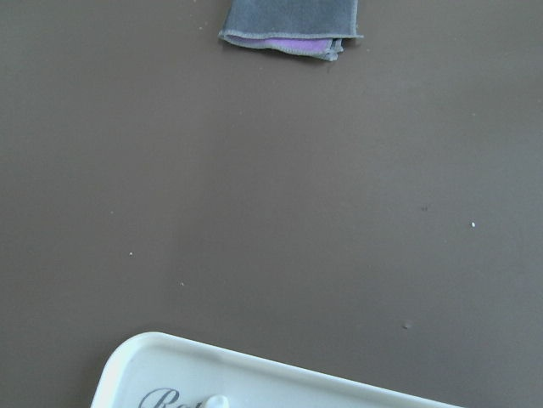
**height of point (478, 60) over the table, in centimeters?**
approx. 0.0 cm

